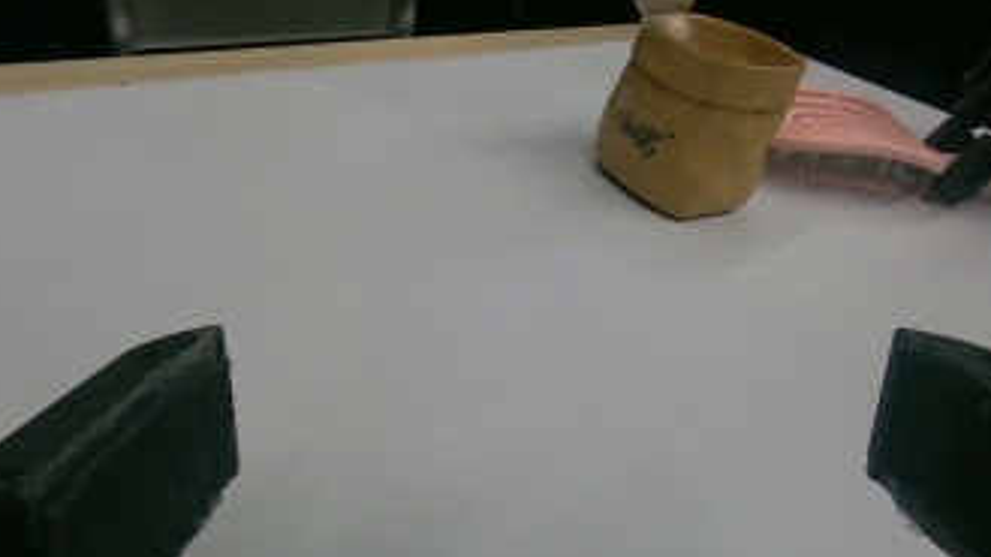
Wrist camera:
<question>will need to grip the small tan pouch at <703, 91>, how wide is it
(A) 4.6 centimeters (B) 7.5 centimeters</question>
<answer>B</answer>
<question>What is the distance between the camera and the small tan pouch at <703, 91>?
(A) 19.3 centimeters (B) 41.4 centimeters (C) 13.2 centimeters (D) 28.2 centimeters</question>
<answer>D</answer>
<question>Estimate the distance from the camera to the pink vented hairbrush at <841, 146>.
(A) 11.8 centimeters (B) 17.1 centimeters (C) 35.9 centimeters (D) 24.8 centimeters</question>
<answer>C</answer>
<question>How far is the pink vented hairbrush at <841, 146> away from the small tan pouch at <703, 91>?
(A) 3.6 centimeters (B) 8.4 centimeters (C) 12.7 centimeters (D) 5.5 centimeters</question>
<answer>C</answer>
